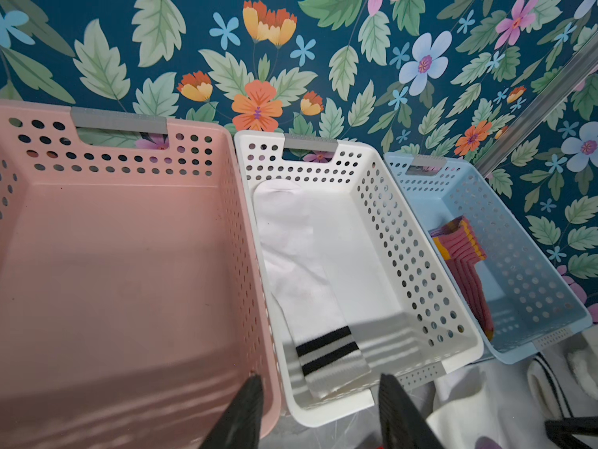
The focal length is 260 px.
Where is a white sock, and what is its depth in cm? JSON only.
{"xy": [331, 360], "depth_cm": 28.2}
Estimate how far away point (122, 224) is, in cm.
28.5
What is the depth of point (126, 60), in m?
0.280
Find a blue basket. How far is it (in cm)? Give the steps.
Position in the image: (539, 313)
Opposite edges: (443, 158), (546, 346)
Apparent size = sqrt((546 - 443)^2 + (346 - 158)^2) = 214 px
Actual size: about 30.1 cm
Depth = focal length * actual size / apparent size = 260 * 30.1 / 214 = 36.6 cm
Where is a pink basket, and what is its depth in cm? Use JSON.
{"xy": [116, 336], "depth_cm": 23.0}
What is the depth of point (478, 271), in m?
0.457
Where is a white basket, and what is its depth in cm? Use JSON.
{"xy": [407, 316], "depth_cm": 35.0}
